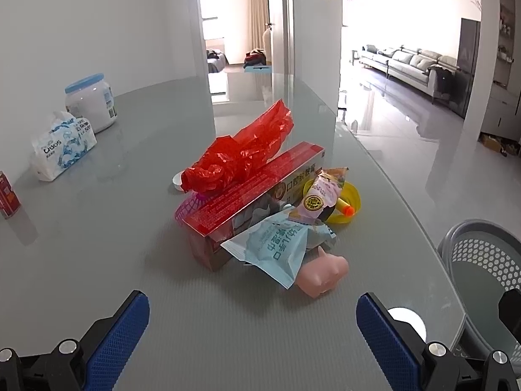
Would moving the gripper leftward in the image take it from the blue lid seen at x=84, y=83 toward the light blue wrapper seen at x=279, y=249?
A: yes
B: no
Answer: B
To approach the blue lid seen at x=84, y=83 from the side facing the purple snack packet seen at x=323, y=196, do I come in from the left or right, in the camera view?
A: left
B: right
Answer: B
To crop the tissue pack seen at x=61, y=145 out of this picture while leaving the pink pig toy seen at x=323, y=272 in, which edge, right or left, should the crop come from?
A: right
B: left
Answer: B
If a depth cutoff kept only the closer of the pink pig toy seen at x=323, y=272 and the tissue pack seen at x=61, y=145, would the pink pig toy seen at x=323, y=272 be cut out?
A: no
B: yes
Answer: A
